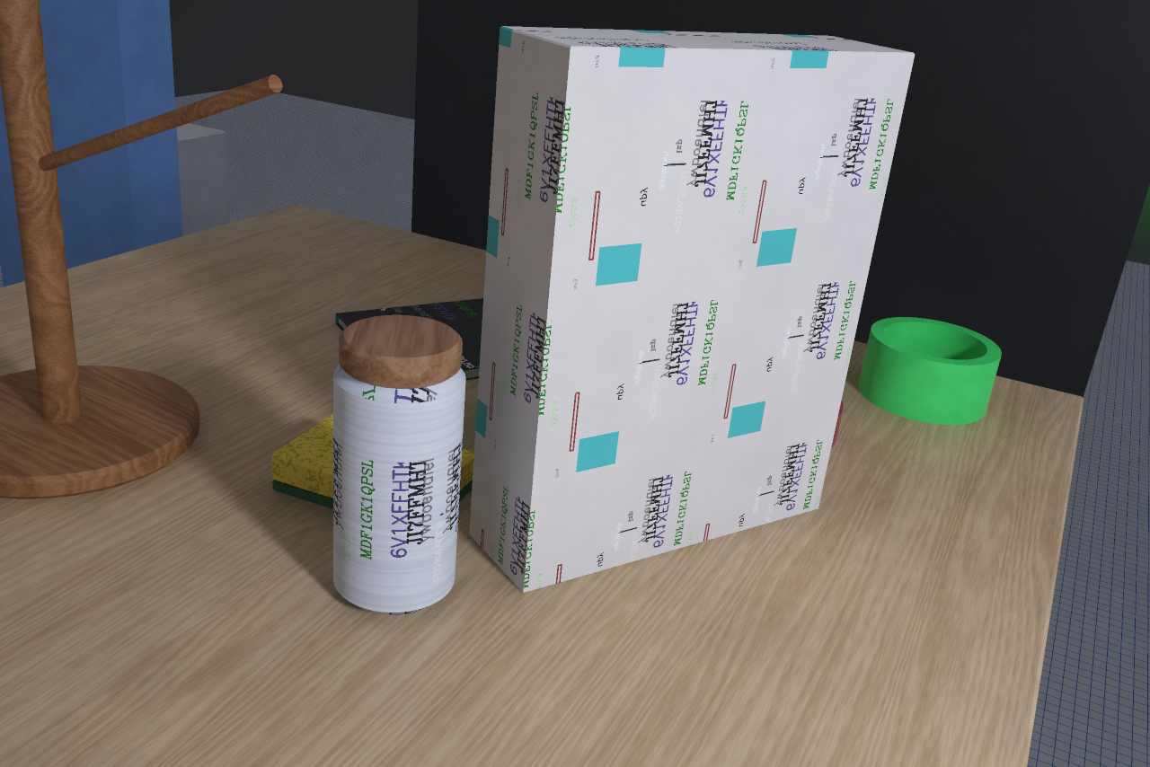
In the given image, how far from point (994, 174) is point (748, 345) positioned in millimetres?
622

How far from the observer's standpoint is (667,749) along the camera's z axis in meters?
0.458

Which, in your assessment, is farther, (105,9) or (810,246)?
(105,9)

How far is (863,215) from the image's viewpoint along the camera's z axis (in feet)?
1.891

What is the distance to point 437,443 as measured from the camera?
0.489m

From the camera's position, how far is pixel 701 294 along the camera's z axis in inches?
21.08

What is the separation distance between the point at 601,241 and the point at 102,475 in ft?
1.043

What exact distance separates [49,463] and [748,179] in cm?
41.1

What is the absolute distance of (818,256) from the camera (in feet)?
1.870

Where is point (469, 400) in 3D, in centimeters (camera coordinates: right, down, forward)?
(-7.4, 1.2, 75.6)

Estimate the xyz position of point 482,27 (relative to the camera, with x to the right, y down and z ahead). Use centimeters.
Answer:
(-10.8, -41.9, 126.3)

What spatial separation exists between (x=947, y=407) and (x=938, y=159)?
39.6 cm

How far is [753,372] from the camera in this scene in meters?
0.579

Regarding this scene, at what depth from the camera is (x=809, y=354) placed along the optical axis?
59.8 centimetres

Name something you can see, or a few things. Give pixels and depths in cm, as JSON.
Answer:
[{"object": "jar", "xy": [397, 462], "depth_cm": 48.4}]

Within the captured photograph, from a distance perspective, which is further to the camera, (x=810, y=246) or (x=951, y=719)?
(x=810, y=246)

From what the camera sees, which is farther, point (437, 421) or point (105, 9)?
point (105, 9)

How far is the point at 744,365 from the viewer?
573 millimetres
